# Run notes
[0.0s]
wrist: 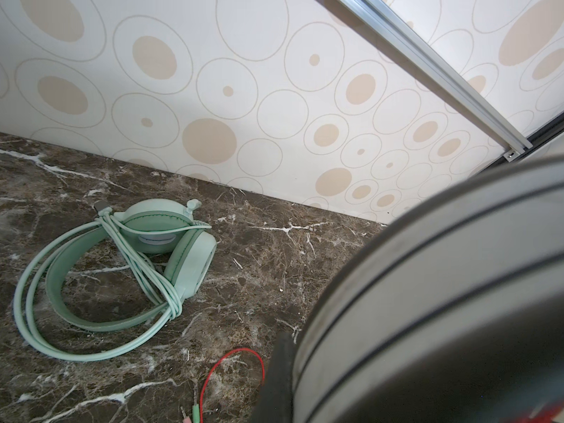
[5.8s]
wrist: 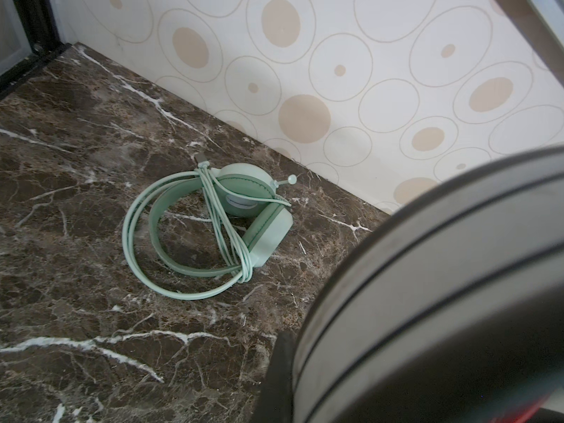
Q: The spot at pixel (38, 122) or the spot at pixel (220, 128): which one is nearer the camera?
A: the spot at pixel (38, 122)
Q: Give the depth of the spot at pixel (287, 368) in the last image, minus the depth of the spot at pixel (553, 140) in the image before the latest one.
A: -51 cm
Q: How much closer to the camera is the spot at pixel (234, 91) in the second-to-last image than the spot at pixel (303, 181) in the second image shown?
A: 11 cm
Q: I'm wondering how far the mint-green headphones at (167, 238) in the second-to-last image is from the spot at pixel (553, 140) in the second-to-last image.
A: 95 cm
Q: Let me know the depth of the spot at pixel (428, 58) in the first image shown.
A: 38 cm
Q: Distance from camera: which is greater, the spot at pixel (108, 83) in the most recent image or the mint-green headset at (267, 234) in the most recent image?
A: the spot at pixel (108, 83) in the most recent image
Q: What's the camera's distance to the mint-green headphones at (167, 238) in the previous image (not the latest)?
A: 37 cm
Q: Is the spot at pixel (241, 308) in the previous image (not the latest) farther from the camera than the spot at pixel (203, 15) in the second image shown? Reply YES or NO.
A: YES
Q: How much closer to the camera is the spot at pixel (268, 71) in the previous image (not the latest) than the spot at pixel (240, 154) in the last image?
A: 8 cm
